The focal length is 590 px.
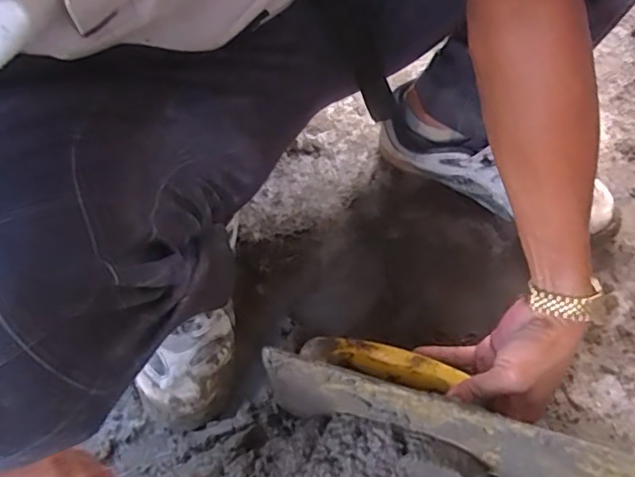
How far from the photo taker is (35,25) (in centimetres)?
24.3

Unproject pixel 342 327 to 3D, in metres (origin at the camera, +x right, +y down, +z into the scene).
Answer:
(0.026, 0.088, 0.592)

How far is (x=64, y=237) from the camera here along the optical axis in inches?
8.23

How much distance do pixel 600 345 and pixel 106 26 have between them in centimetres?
50.1

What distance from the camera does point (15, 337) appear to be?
0.655 ft

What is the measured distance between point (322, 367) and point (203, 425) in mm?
165

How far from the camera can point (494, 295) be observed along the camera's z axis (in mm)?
589

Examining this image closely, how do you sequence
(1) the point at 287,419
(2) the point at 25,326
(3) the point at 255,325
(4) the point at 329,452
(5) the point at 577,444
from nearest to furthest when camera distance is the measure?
(2) the point at 25,326 < (5) the point at 577,444 < (4) the point at 329,452 < (1) the point at 287,419 < (3) the point at 255,325

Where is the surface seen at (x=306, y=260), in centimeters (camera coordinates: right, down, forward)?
(-1.1, 2.4, 64.9)

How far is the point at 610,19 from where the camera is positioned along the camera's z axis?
0.400 metres

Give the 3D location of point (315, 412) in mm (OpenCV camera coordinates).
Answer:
(0, 152, 529)

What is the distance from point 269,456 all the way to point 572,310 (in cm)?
28.6

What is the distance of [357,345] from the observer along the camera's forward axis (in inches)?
20.63

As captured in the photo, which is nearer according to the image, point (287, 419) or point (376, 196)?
point (287, 419)

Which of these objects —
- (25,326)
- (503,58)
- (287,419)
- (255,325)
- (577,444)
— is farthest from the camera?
(255,325)

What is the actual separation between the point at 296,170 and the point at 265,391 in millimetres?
260

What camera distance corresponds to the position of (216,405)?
57.4 cm

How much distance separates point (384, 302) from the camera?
0.596 metres

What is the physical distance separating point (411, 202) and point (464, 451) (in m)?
0.269

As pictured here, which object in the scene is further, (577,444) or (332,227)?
(332,227)

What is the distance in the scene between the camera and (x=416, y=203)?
2.108 ft

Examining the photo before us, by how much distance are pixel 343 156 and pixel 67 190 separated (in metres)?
0.497

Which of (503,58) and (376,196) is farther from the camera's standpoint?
(376,196)
